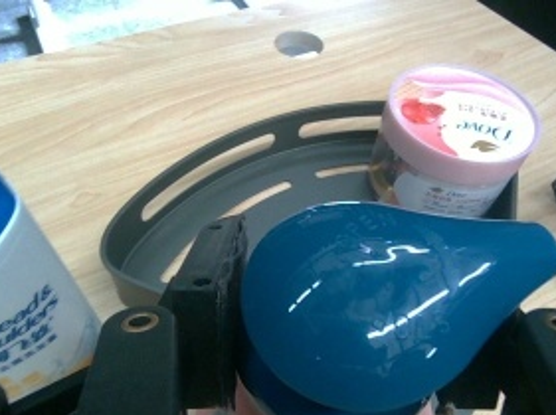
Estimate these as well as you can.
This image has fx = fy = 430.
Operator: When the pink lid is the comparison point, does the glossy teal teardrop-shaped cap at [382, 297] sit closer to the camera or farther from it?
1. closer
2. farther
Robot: 1. closer
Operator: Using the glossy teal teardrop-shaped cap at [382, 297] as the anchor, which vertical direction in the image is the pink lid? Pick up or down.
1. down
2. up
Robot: 2. up
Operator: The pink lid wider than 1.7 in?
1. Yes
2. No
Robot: 1. Yes
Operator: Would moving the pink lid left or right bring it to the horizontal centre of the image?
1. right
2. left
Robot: 2. left
